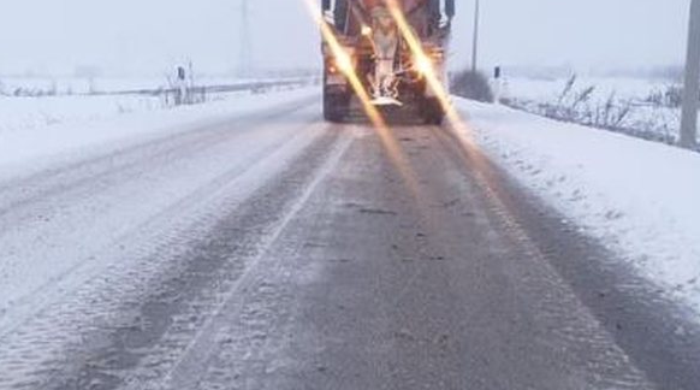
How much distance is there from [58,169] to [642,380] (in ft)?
30.4

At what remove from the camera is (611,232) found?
7.94m

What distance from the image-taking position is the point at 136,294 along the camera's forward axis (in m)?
5.65

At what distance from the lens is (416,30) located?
20936 mm

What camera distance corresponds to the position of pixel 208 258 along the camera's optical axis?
6.68m

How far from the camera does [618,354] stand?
4.72m

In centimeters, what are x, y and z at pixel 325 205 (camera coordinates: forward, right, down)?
(930, -25, 10)

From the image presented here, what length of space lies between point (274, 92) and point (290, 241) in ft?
145

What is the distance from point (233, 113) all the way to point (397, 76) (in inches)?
264

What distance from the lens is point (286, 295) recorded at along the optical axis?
574cm

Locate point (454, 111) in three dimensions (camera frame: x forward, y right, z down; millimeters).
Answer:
(27673, 3133, -2519)

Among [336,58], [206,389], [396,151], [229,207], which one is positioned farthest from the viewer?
[336,58]

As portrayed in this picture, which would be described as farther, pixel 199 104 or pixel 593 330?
pixel 199 104

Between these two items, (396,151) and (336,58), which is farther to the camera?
(336,58)

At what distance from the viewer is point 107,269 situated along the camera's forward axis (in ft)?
20.6

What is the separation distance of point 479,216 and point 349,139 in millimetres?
8542

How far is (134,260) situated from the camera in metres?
6.56

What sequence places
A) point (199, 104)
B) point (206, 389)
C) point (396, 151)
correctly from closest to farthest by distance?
point (206, 389) → point (396, 151) → point (199, 104)

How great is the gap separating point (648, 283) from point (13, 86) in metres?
69.9

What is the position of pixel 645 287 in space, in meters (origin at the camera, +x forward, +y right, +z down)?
(6.12, 1.96, 0.61)

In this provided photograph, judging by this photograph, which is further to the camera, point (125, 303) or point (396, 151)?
point (396, 151)

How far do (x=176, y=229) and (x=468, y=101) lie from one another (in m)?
29.0

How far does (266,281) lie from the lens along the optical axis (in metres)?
6.08
